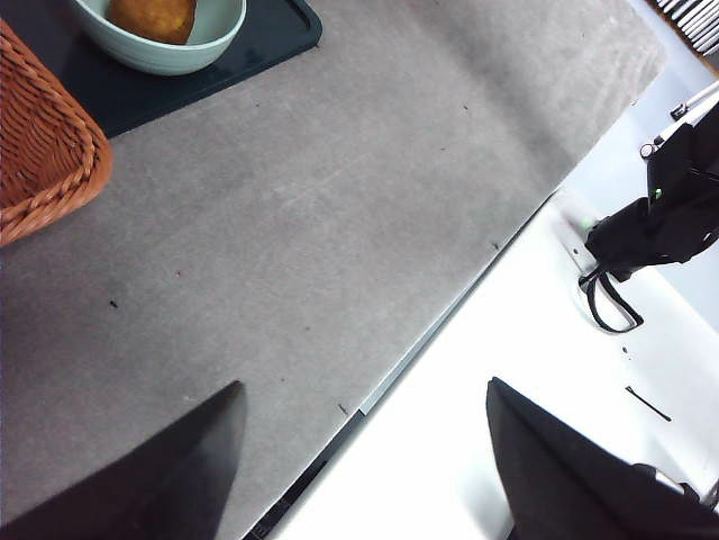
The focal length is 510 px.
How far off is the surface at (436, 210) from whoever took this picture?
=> The depth is 45.8 cm.
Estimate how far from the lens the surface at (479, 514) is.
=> 35.5 cm or so.
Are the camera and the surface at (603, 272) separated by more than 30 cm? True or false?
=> true
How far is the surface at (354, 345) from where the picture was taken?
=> Maybe 36.6 cm.
